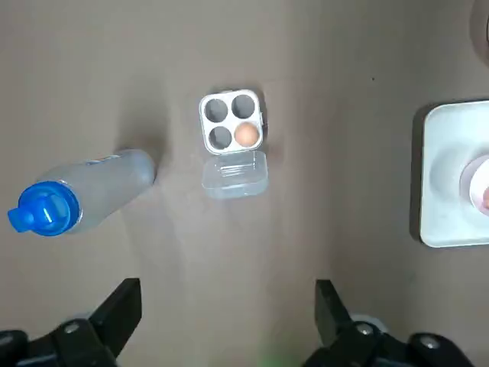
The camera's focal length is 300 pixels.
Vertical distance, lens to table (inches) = 21.7
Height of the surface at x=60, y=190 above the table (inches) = 9.4
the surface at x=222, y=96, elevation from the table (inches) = 1.2
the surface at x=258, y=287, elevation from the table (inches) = 0.0
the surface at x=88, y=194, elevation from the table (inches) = 8.2
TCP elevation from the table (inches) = 16.2
